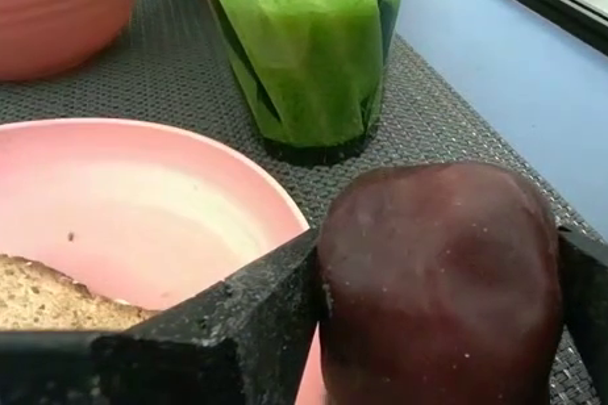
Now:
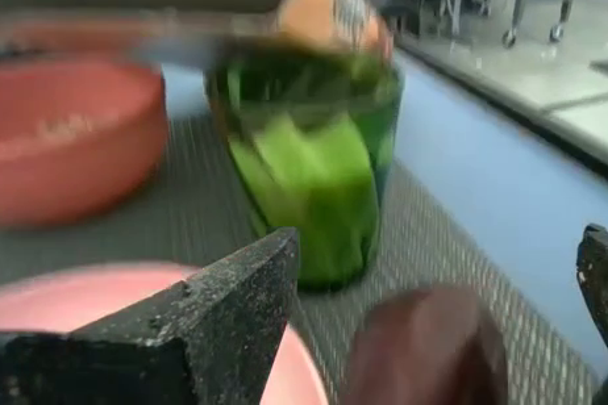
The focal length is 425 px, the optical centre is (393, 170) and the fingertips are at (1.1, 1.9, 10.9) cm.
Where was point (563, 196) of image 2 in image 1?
[586, 85]
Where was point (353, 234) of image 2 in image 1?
[353, 92]
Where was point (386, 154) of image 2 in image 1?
out of view
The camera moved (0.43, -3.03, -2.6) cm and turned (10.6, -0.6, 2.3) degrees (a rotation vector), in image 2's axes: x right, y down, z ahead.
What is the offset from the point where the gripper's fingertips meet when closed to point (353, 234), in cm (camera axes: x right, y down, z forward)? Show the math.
In image 1: (353, 92)
Lens distortion: small
Corrected for the turn = (353, 92) rotated by (-10.6, 0.6, -2.3) degrees = (357, 173)
Disparity in y = 173 - 234 = -61 px
Pixels from centre = 173 - 170 = 3 px
Depth = (focal length * move down - pixels from centre * move ahead) / disparity = (425 * (-3.03) - 3 * (-2.6)) / (-61) = (-1287.75 - (-7.8)) / (-61) = -1279.95 / (-61) = 21.0 cm
Right of the camera = (x - centre x) * depth / focal length = (353 - 393) * 21.0 / 425 = -2.0 cm
Down from the camera = (y - centre y) * depth / focal length = (234 - 170) * 21.0 / 425 = 3.2 cm
From the fingertips = (right, down, depth) - fingertips = (-2.0, 3.2, 21.0) - (1.1, 1.9, 10.9) = (-3.1, 1.3, 10.1) cm
Would closing now pinch that exact spot? no
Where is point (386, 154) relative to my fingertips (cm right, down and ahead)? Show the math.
In image 1: out of view, so can't triangulate
Estimated depth: about 20.1 cm
Right of the camera = (x - centre x) * depth / focal length = (386 - 393) * 20.1 / 425 = -0.3 cm
Down from the camera = (y - centre y) * depth / focal length = (154 - 170) * 20.1 / 425 = -0.8 cm
From the fingertips = (right, down, depth) - fingertips = (-0.3, -0.8, 20.1) - (1.1, 1.9, 10.9) = (-1.4, -2.7, 9.2) cm
Would closing now pinch that exact spot? no
